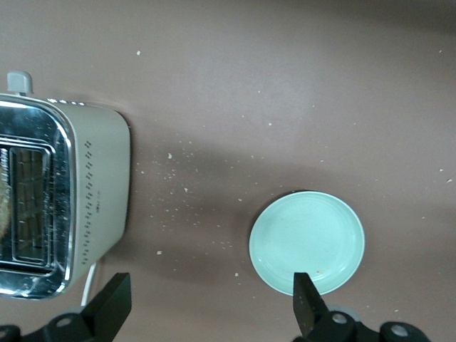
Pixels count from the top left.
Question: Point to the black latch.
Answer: I don't see the black latch anywhere in the frame.

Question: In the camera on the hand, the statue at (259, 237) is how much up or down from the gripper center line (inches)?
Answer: I'd need a view that shows the statue, and this one doesn't.

